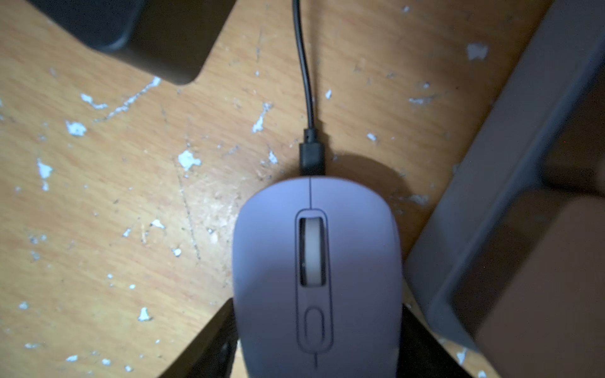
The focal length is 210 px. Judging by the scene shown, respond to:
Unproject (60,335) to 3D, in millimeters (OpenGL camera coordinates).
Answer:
(-131, -73, -112)

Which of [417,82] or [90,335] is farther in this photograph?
[90,335]

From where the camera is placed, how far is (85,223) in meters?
0.098

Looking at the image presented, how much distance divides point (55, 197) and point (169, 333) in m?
0.080

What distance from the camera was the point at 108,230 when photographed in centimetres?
9.8

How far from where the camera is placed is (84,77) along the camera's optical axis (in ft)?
0.281

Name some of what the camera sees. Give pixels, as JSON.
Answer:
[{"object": "wireless mouse", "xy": [316, 261]}]

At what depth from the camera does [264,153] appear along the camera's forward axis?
8.7 cm

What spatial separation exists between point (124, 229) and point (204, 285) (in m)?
0.044

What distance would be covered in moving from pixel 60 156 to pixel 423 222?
15.9 cm

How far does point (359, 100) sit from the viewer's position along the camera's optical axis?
0.081 m

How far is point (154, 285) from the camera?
103mm

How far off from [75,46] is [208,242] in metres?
0.090

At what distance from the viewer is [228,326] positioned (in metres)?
0.075

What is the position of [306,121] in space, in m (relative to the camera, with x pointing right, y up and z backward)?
(0.000, 0.024, -0.084)

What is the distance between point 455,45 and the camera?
76 millimetres

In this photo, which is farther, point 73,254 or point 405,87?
point 73,254

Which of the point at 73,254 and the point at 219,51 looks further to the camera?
the point at 73,254
